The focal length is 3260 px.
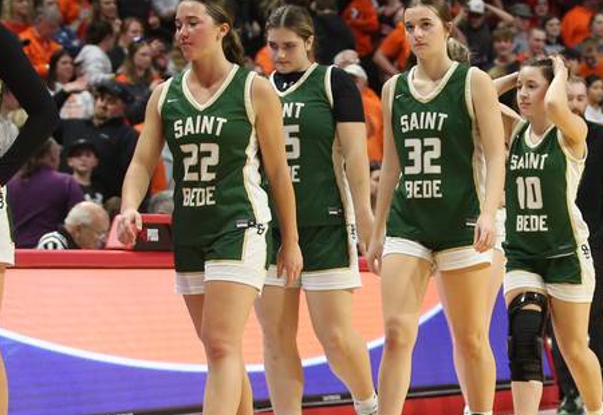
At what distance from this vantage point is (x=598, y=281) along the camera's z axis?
75.9ft

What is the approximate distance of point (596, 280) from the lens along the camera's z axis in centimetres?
2320

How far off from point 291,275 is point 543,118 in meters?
3.55

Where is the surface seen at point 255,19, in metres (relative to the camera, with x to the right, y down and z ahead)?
(-0.46, -1.86, 32.25)

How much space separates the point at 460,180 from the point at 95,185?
32.5 ft

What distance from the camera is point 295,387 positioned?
51.8ft

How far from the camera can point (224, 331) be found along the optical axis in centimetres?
1322

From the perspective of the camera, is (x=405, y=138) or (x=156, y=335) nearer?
(x=405, y=138)

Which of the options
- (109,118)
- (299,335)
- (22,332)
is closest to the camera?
(22,332)

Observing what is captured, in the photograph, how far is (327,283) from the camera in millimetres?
15445

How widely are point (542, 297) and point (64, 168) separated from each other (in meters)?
9.44

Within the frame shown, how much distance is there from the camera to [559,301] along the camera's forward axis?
1671cm

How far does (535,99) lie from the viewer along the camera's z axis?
55.4 feet

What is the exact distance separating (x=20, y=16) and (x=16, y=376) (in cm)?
1176

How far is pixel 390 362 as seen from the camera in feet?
47.9

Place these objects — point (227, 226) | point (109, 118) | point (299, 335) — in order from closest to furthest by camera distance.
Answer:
point (227, 226)
point (299, 335)
point (109, 118)

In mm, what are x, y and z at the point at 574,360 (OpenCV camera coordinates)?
(1392, 783, 16646)

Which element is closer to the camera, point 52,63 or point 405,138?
point 405,138

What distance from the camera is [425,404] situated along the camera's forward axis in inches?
889

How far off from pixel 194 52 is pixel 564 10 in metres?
33.0

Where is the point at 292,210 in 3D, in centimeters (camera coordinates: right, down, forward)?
(-4, 1, 1387)

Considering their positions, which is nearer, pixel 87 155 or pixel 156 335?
pixel 156 335

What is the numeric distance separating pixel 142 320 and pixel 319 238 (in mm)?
3131
